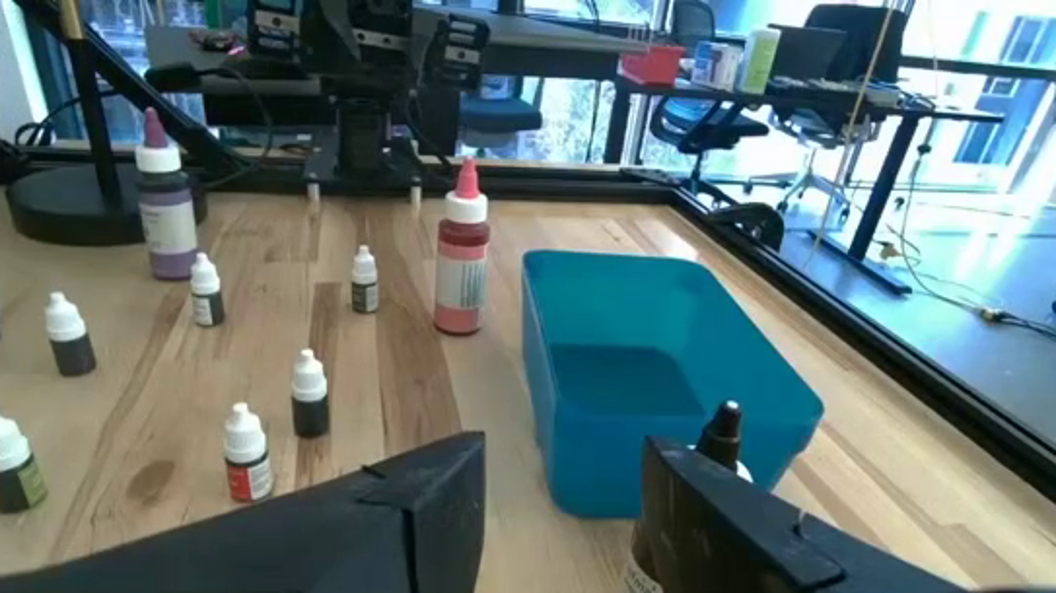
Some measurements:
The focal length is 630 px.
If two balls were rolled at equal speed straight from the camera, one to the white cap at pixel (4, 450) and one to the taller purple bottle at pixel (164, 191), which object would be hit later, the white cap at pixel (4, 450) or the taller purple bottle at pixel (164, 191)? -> The taller purple bottle
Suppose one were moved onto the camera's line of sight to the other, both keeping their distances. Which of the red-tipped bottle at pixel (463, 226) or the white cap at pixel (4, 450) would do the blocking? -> The white cap
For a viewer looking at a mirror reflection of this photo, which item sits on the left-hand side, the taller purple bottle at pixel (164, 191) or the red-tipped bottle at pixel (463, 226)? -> The red-tipped bottle
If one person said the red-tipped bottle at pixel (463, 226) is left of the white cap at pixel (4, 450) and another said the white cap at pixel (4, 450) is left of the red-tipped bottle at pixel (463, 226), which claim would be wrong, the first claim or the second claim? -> The first claim
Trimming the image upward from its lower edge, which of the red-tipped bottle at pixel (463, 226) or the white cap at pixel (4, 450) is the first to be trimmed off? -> The white cap
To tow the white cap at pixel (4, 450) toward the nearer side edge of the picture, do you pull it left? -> Yes
